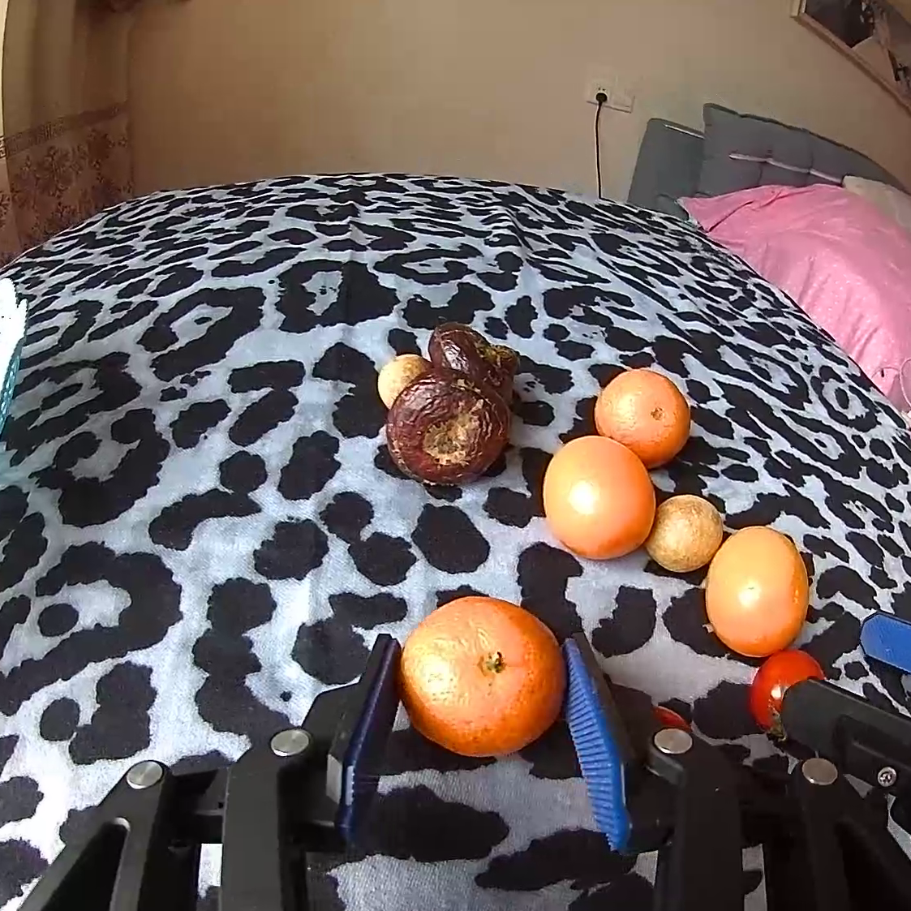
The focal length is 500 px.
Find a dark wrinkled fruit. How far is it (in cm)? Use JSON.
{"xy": [449, 425], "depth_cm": 15.9}
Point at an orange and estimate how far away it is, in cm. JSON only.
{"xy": [480, 667], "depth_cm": 10.2}
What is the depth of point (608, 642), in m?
0.146
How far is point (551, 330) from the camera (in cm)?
24.9
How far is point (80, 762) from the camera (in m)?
0.091
